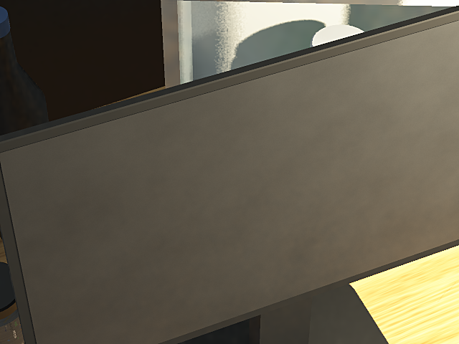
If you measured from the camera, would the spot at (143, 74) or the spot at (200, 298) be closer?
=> spot at (200, 298)
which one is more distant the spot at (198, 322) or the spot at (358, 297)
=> spot at (358, 297)
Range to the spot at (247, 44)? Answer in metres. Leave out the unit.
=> 1.44
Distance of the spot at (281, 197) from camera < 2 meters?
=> yes
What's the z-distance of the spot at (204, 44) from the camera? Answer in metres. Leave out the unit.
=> 1.44
